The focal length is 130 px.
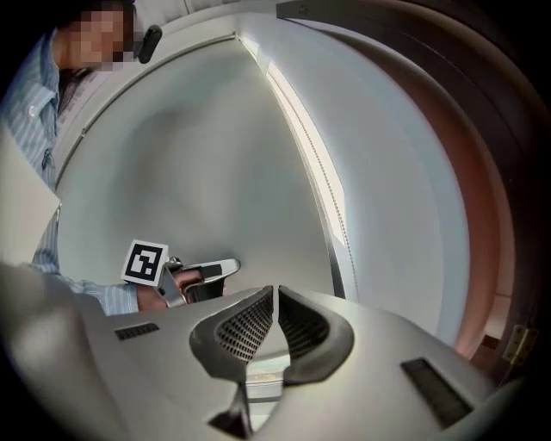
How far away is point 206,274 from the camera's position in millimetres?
189

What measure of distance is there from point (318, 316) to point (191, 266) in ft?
0.659

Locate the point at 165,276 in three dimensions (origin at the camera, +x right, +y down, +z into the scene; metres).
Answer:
(-0.156, 0.077, 0.145)

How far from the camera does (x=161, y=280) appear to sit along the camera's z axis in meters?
0.139

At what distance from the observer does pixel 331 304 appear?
6.9 centimetres

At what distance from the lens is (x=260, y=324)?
0.274 ft

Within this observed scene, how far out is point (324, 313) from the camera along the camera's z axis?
2.37 inches

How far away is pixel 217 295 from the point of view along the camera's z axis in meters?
0.216

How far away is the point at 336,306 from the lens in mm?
66

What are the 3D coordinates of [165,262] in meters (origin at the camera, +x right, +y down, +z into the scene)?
(-0.165, 0.059, 0.157)

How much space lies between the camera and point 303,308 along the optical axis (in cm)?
7.1

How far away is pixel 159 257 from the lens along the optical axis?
152mm

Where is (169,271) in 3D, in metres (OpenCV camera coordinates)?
(-0.154, 0.071, 0.150)
